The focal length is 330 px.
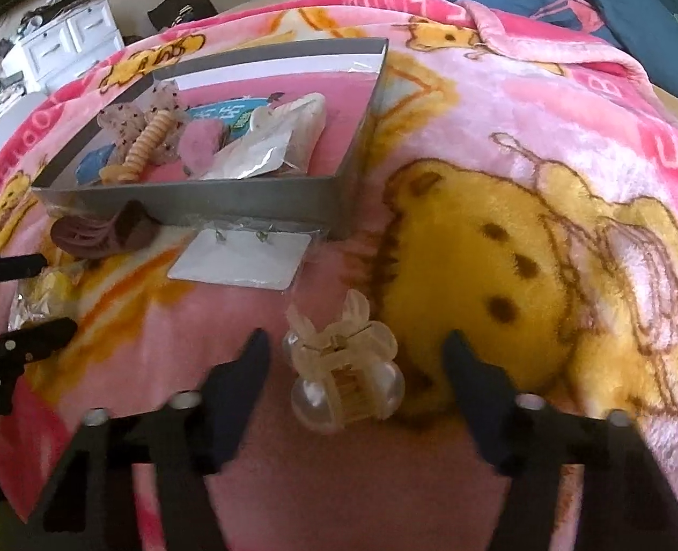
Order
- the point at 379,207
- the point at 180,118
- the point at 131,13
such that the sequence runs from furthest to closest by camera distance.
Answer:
1. the point at 131,13
2. the point at 180,118
3. the point at 379,207

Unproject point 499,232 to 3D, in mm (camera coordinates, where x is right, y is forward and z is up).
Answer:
(78, 147, 21)

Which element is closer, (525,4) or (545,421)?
(545,421)

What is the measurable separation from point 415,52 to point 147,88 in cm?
33.4

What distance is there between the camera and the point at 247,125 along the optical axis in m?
0.239

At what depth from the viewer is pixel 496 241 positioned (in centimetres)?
14.3

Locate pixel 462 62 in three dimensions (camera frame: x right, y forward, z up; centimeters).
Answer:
(12.6, 27.2, 22.0)

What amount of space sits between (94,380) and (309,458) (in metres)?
0.116

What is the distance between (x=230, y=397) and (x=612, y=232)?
0.643ft

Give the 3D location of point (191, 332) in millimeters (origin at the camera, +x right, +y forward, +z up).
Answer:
(-67, 137, -26)

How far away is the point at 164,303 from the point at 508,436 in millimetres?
154

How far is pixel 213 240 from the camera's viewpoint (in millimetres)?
159

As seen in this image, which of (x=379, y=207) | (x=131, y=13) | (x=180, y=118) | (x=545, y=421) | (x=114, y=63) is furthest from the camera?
(x=131, y=13)

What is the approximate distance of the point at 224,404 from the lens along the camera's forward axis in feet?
0.250

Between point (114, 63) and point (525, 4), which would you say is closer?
point (525, 4)

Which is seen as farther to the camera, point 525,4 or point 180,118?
point 525,4

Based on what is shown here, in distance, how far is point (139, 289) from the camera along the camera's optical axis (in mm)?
156

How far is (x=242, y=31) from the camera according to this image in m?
0.457

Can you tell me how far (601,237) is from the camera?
0.438 feet

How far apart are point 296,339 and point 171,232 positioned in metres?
0.122

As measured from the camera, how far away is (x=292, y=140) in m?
0.146

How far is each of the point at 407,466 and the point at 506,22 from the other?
48.9 cm

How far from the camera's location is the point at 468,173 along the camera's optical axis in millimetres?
176
